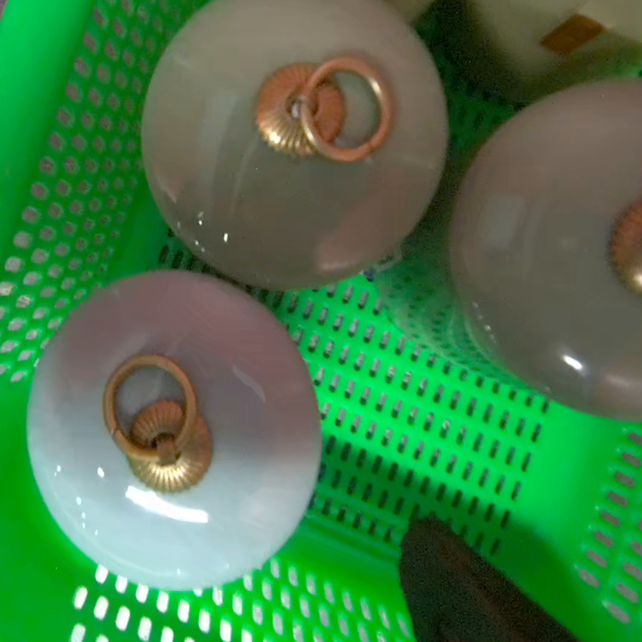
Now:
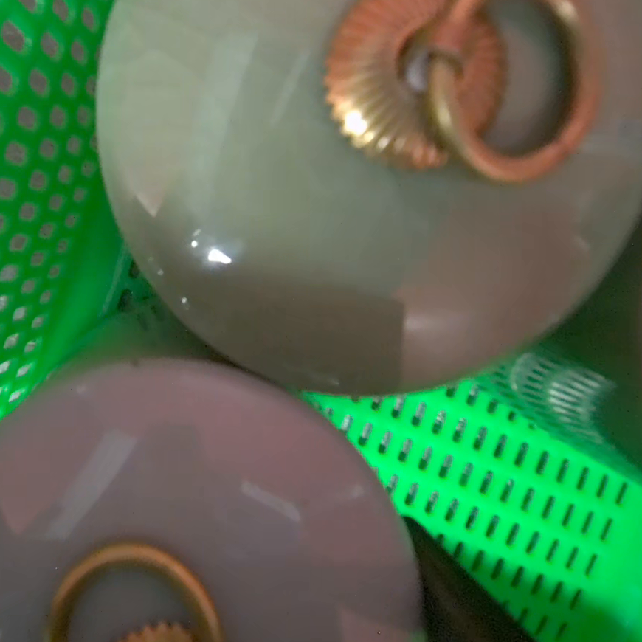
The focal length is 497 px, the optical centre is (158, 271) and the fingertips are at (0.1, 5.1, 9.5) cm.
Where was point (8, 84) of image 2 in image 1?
[89, 123]
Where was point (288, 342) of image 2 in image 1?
[245, 261]
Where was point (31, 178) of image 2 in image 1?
[98, 181]
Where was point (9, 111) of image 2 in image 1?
[89, 138]
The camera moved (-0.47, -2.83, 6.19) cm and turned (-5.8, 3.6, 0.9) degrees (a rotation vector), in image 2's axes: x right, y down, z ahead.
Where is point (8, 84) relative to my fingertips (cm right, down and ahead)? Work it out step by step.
Same point in image 1: (89, 123)
Lens distortion: small
Without the rotation = (89, 123) rotated by (5.8, -3.6, -0.9) degrees = (51, 66)
Disparity in x = 51 − 8 = 43 px
Pixels from centre = 51 − 158 = -107 px
Depth = (focal length × move right − pixels from centre × move ahead) ÷ disparity = (497 × (-0.47) − (-107) × 6.19) ÷ 43 = (-233.59 − (-662.33)) ÷ 43 = 428.74 ÷ 43 = 10.0 cm
Right of the camera ≈ -3.0 cm
Down from the camera ≈ -3.5 cm
From the fingertips = (right, down, depth) − fingertips = (-3.0, -3.5, 10.0) − (0.1, 5.1, 9.5) = (-3.1, -8.6, 0.5) cm
Would the fingertips close on that exact spot? no
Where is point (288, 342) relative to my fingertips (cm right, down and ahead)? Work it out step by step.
Same point in image 1: (245, 261)
Lens distortion: small
Without the rotation = (245, 261) rotated by (5.8, -3.6, -0.9) degrees = (213, 210)
Disparity in y = 210 − 342 = -132 px
Pixels from centre = 210 − 271 = -61 px
Depth = (focal length × move down − pixels from centre × move ahead) ÷ disparity = (497 × (-2.83) − (-61) × 6.19) ÷ (-132) = (-1406.51 − (-377.59)) ÷ (-132) = -1028.92 ÷ (-132) = 7.8 cm
Right of the camera = (x − centre x) × depth ÷ focal length = (288 − 158) × 7.8 ÷ 497 = 2.0 cm
Down from the camera = (y − centre y) × depth ÷ focal length = (342 − 271) × 7.8 ÷ 497 = 1.1 cm
From the fingertips = (right, down, depth) − fingertips = (2.0, 1.1, 7.8) − (0.1, 5.1, 9.5) = (1.9, -4.0, -1.7) cm
Would the fingertips close on that exact spot? no
